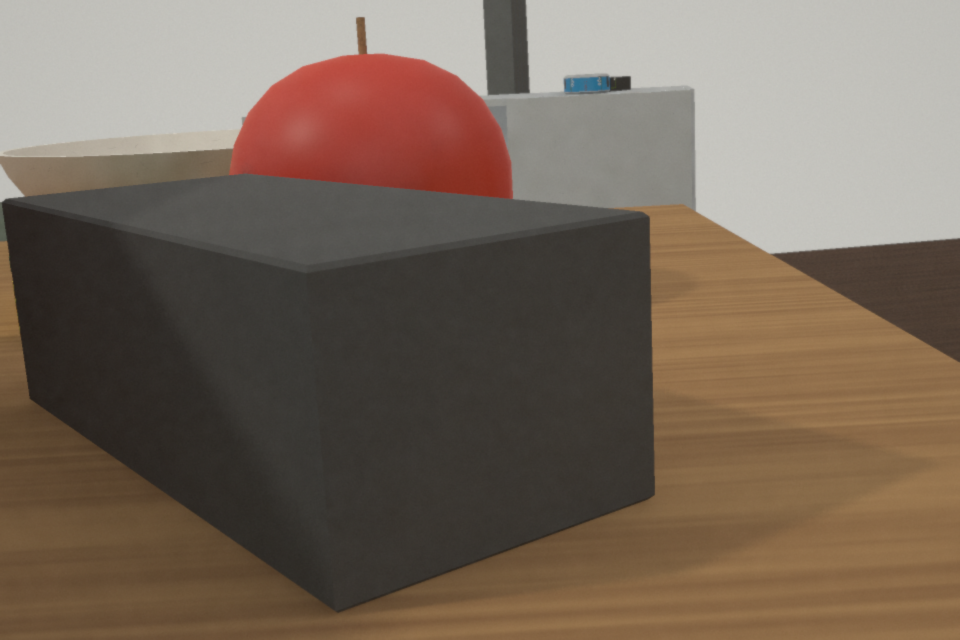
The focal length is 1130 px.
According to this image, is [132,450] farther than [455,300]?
Yes

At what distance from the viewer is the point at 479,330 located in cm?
15.6

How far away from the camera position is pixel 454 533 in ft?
0.521

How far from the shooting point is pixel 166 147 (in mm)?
571

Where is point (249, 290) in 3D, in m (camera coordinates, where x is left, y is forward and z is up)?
(0.031, 0.153, 0.004)

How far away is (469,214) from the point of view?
18.0 centimetres

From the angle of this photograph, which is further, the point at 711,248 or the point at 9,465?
the point at 711,248

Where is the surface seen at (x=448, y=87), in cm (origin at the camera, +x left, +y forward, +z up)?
(0.9, 30.6, 6.3)

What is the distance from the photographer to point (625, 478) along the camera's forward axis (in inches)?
7.00

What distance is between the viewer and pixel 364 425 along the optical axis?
0.147 m

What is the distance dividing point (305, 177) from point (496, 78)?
317.6 cm

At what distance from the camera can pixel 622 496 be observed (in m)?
0.178

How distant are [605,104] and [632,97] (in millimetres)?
49

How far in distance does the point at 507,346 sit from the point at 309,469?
0.107ft

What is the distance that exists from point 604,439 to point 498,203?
1.78 inches

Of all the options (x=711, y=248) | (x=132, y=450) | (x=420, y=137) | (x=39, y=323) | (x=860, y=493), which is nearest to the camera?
(x=860, y=493)

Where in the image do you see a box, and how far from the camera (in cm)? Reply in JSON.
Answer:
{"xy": [347, 363], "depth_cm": 14.4}

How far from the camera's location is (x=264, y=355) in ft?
0.501
